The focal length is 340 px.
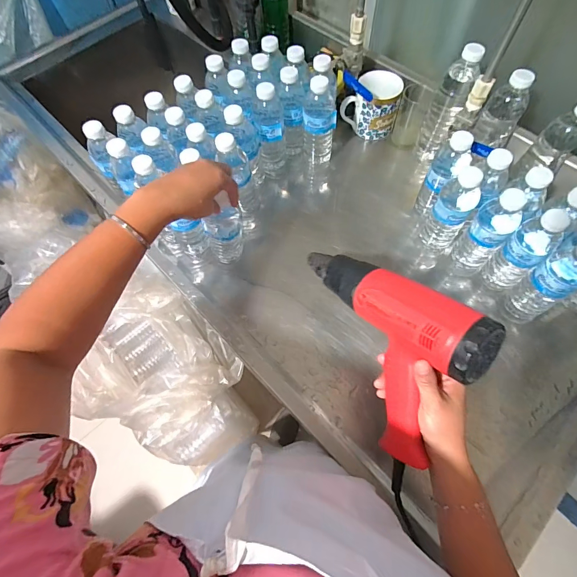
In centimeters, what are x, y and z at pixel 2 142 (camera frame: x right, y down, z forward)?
(-93.6, -47.8, 111.1)

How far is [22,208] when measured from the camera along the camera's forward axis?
121.8 centimetres

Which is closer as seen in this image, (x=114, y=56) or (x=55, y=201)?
(x=114, y=56)

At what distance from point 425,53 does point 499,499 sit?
0.832m

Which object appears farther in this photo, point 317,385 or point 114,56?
point 114,56

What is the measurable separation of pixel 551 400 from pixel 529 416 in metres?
0.044

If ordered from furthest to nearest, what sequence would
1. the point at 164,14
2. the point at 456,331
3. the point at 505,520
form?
the point at 164,14 → the point at 505,520 → the point at 456,331

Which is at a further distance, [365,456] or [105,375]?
[105,375]

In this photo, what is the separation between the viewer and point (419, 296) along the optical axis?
0.363m

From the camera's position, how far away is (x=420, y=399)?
1.205 feet

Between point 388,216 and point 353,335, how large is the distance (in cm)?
38.6

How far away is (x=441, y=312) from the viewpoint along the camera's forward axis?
34.3 centimetres

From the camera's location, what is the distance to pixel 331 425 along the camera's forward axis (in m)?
0.507

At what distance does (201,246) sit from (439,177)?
1.429ft

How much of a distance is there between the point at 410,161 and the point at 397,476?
62.0cm

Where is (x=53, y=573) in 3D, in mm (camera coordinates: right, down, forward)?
(-112, 135, 161)

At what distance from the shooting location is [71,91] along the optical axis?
101.1 centimetres

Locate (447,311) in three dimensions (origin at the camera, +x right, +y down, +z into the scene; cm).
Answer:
(16.0, 2.3, 34.2)

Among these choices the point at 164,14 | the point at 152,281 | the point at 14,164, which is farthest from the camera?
the point at 14,164

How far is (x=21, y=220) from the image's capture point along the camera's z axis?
124.2 centimetres

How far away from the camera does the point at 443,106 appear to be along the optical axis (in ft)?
2.039

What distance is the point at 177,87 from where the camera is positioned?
60.1 centimetres

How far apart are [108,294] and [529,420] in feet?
1.930
